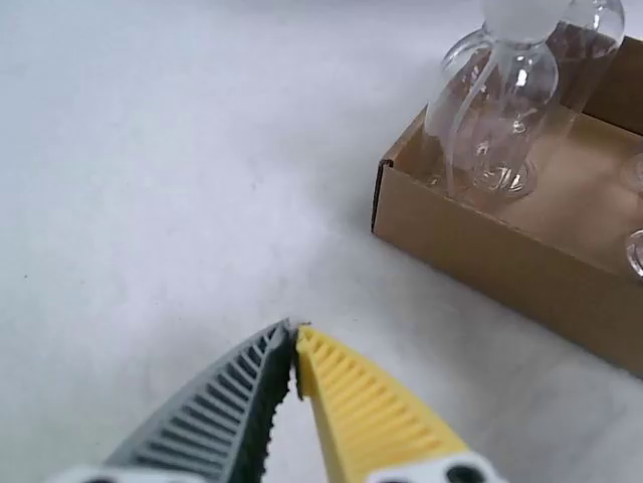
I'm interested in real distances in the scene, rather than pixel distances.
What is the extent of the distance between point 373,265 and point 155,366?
0.398 ft

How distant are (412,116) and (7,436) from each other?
0.954 feet

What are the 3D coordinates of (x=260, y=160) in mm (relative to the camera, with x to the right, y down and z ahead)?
(-40, -54, 292)

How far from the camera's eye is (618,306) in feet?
0.626

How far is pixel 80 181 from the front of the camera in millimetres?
283

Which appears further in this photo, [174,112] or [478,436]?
[174,112]

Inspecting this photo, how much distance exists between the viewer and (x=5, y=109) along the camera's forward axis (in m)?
0.321

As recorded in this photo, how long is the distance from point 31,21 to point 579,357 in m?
0.474

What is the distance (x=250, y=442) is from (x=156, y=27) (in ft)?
1.218

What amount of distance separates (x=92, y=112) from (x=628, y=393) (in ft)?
1.169

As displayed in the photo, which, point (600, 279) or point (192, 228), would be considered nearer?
point (600, 279)

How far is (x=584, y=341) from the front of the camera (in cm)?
21.6

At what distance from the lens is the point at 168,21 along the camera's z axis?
0.372m

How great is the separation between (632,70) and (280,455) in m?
0.305

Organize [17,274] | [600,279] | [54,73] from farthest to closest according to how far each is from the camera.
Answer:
[54,73] > [17,274] > [600,279]

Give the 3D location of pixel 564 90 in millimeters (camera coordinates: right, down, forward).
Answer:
(146, -94, 275)

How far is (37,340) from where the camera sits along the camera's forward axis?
22.5 centimetres

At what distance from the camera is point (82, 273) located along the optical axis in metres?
0.246

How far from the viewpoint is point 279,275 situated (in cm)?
24.4

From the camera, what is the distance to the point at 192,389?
0.322 feet

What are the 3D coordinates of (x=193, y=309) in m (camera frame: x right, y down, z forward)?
(-0.066, 0.033, 0.231)

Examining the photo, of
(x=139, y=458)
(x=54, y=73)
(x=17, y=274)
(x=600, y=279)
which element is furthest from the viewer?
(x=54, y=73)

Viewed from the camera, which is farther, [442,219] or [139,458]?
[442,219]
